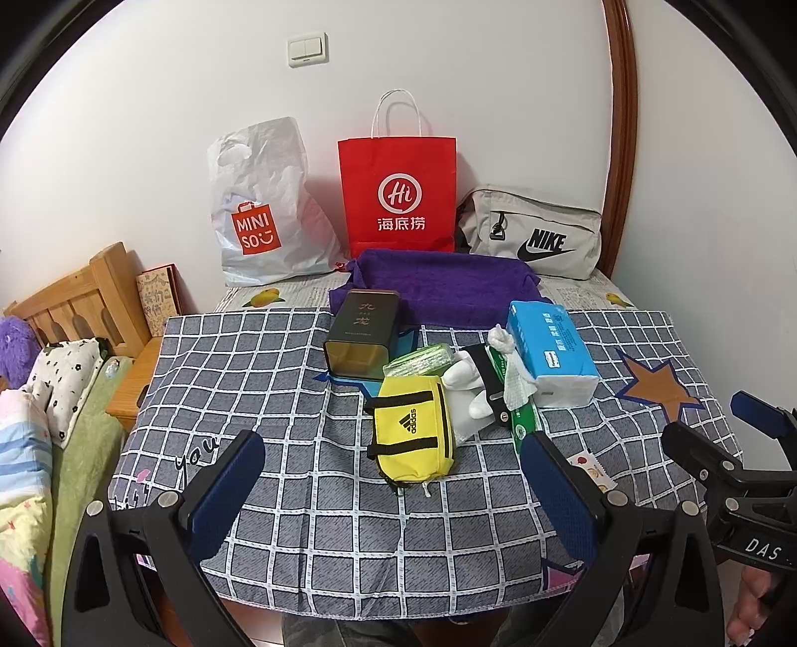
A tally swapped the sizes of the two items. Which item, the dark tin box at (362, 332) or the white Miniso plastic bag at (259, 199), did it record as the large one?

the dark tin box

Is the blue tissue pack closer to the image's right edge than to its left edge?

yes

